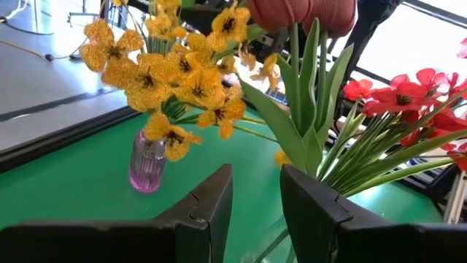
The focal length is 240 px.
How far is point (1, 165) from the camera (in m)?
0.287
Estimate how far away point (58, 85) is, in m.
1.937
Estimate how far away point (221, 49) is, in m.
0.167
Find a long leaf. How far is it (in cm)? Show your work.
Location: (309, 69)
Opposite edges: (306, 126), (310, 30)
Apparent size = sqrt((310 - 306)^2 + (126 - 30)^2) = 96 px
Real size ≈ 6.6 cm
Depth = focal length * real size / apparent size = 240 * 6.6 / 96 = 16.5 cm
